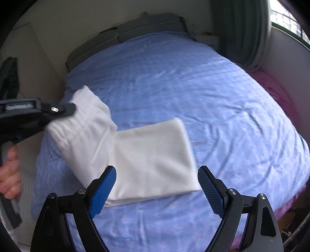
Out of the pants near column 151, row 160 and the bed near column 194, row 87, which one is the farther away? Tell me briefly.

The bed, I'd say.

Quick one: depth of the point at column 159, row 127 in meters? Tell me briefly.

0.404 m.

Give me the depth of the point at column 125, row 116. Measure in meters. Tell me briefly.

Depth: 0.506 m.

